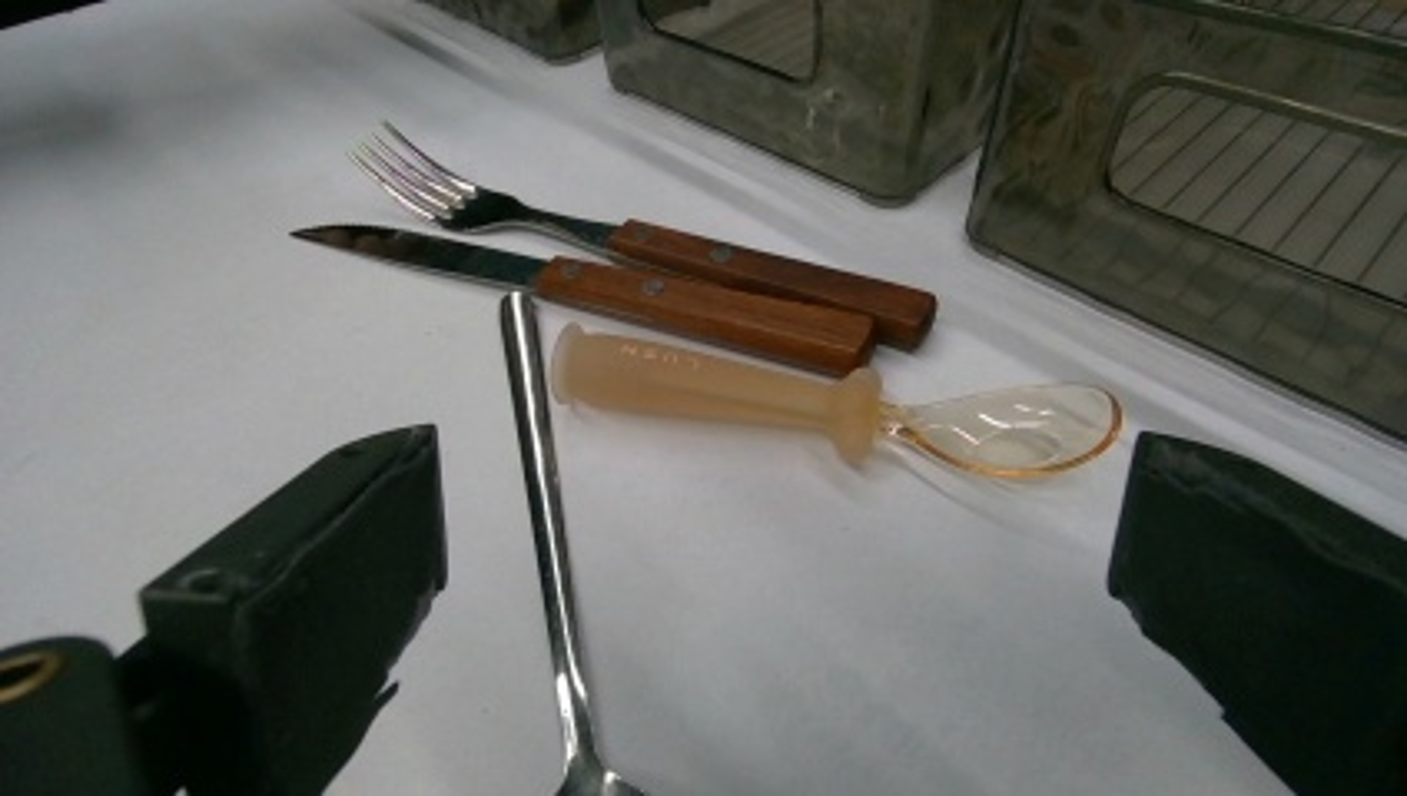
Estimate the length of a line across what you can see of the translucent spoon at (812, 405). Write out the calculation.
Real span ≈ 13.2 cm
Edge pixels: (551, 375), (1111, 441)
Apparent span = √((1111 - 551)² + (441 - 375)²) = 564 px
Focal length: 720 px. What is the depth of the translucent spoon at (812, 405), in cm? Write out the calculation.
Depth = focal length · real span / apparent span = 720 · 13.2 / 564 = 16.9 cm
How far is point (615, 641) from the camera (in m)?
0.143
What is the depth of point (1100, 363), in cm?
18.0
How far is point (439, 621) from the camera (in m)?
0.149
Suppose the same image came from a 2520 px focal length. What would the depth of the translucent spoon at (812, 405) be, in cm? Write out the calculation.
Depth = focal length · real span / apparent span = 2520 · 13.2 / 564 = 59.0 cm
